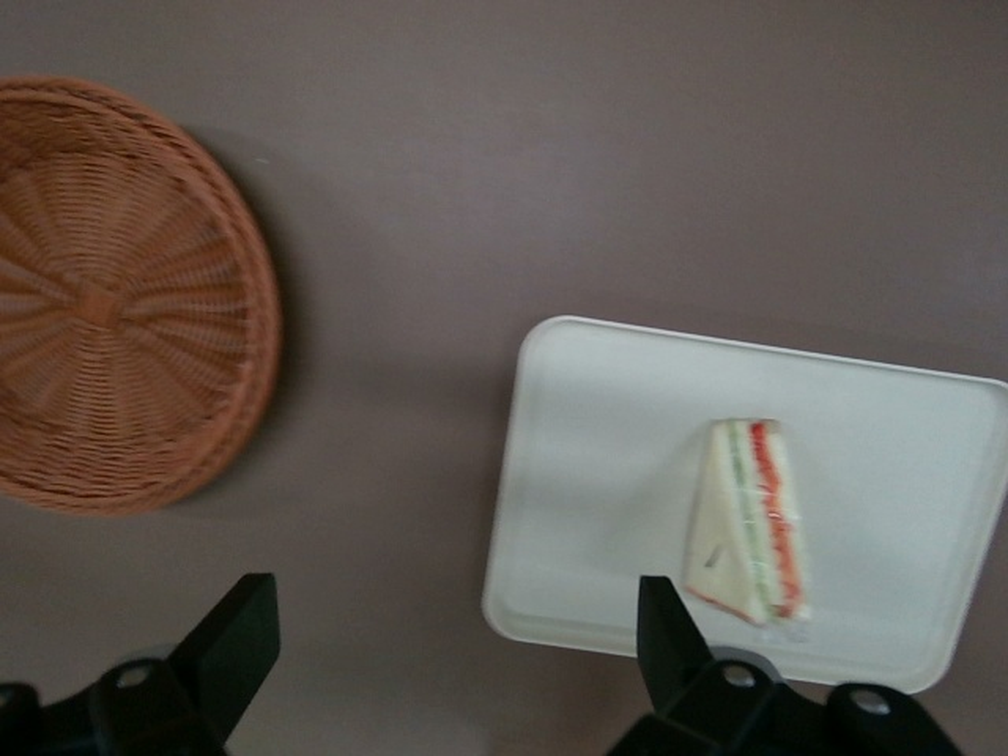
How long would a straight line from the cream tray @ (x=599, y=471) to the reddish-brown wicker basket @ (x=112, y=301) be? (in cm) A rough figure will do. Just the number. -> 38
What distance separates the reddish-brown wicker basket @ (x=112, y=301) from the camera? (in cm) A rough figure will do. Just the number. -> 44
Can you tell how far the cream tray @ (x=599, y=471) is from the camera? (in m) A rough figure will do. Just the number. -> 0.47
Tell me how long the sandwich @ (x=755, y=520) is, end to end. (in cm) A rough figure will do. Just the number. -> 14
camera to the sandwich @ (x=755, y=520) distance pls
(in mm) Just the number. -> 413
